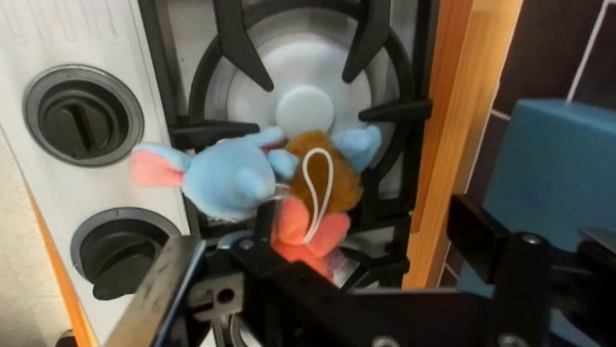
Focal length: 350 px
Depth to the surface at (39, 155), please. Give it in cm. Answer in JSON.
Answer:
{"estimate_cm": 16.4}
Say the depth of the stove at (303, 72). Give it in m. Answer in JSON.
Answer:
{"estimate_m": 0.176}
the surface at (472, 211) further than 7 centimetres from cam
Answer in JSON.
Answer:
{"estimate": true}
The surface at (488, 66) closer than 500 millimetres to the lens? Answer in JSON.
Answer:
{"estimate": true}
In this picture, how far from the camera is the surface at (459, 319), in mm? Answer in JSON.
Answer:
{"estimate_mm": 81}
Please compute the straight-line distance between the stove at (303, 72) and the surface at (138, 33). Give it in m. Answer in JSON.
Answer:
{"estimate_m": 0.075}
